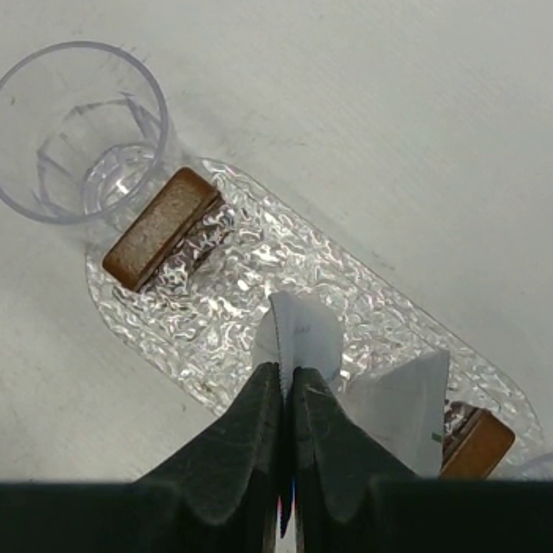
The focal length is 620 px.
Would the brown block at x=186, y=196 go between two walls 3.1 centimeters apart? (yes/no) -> Yes.
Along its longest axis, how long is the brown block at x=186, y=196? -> 6 centimeters.
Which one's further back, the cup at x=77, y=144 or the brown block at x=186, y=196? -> The cup.
